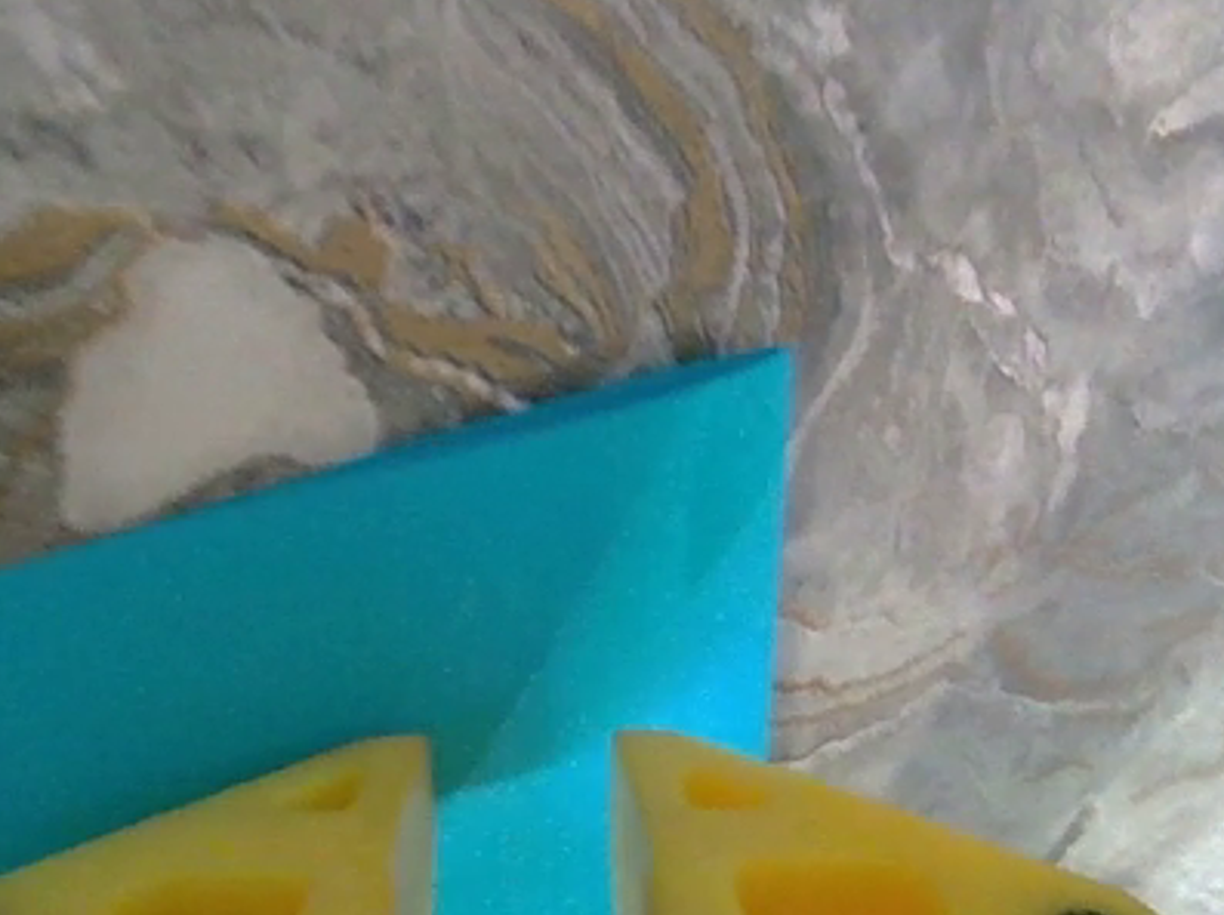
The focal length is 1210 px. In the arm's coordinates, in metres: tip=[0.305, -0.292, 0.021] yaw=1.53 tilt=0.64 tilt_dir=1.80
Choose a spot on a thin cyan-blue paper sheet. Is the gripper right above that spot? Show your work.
Thin cyan-blue paper sheet: pixel (525, 586)
Spot straight below the gripper: (480, 769)
Offset right in the picture ≈ 0.004 m
Offset up in the picture ≈ 0.015 m
Picture right, in the arm's axes = (cos(yaw), sin(yaw)) = (cos(1.53), sin(1.53)) = (0.041, 0.999)
Picture up, in the arm's axes = (-sin(yaw), cos(yaw)) = (-0.999, 0.041)
Move = offset right × picture right + offset up × picture up = 0.004 × (0.041, 0.999) + 0.015 × (-0.999, 0.041) = (-0.015, 0.005) m
Target = tip + move = (0.305, -0.292) + (-0.015, 0.005) = (0.290, -0.287) m
Distance to move = √((-0.015)² + 0.005²) = 0.016 m
Lined up (within 0.02 m)? 0.016 < 0.02, so yes
